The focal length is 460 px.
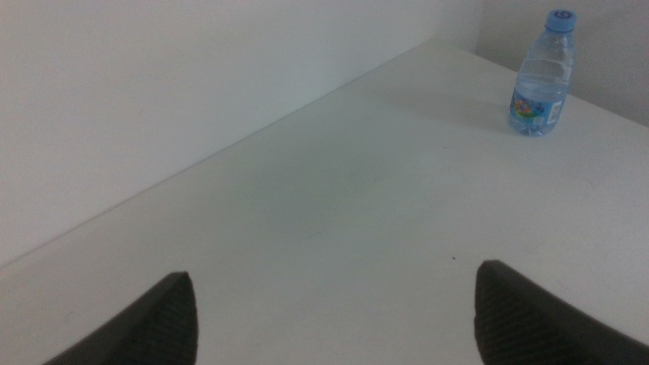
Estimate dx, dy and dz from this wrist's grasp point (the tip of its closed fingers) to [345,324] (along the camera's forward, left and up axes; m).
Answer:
(0.342, -0.018, -0.112)

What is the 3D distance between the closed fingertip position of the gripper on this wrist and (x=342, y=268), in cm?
39.9

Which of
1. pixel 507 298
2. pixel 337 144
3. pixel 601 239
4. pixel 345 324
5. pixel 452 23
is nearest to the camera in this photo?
pixel 507 298

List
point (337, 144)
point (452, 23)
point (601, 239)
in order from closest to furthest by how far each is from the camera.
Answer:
1. point (601, 239)
2. point (337, 144)
3. point (452, 23)

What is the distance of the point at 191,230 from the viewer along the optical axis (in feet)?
1.895

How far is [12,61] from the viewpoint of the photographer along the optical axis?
0.443m

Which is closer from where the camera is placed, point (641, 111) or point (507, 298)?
point (507, 298)

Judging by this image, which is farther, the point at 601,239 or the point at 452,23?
the point at 452,23

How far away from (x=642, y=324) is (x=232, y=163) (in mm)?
516

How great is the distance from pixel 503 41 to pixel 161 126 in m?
0.703

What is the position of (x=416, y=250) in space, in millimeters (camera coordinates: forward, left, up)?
(520, -105, -78)

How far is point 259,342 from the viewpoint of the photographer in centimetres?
45.6

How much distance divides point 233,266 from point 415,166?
273 mm

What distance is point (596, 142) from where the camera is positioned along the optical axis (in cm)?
61.9

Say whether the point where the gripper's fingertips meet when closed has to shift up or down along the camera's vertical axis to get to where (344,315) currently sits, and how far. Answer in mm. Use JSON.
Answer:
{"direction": "down", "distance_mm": 105}

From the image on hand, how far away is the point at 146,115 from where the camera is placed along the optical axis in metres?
0.562

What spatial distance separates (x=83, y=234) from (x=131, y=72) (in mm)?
220

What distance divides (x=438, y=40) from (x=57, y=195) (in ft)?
2.270

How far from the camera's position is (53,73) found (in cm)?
47.2

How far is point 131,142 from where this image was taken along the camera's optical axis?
1.860 ft

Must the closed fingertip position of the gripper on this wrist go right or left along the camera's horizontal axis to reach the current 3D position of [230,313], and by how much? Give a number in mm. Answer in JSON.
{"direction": "left", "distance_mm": 102}

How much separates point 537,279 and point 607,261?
7.9 cm

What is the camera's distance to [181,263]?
541mm

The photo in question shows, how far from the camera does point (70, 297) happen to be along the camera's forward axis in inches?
20.41

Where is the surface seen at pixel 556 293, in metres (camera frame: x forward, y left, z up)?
(0.463, -0.233, -0.112)

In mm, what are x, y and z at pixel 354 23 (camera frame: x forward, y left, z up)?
(710, -47, 244)
